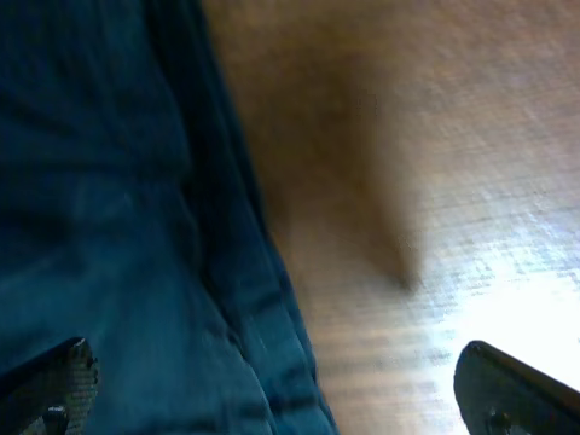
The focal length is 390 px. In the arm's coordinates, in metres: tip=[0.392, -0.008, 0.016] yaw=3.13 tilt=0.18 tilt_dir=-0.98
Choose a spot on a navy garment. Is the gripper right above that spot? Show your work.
Navy garment: pixel (81, 231)
Spot straight below the gripper: (284, 307)
Gap right in the picture ≈ -0.061 m
Gap up in the picture ≈ 0.022 m
Picture right, in the arm's axes = (cos(yaw), sin(yaw)) = (cos(3.13), sin(3.13)) = (-1.000, 0.012)
Picture up, in the arm's axes = (-sin(yaw), cos(yaw)) = (-0.012, -1.000)
Move = gap right × picture right + gap up × picture up = -0.061 × (-1.000, 0.012) + 0.022 × (-0.012, -1.000) = (0.061, -0.023) m
New position = tip + move = (0.392, -0.008) + (0.061, -0.023) = (0.453, -0.031) m
Length of the move = √(0.061² + (-0.023)²) = 0.065 m
Lined up (within 0.02 m)? 0.065 ≥ 0.02, so no
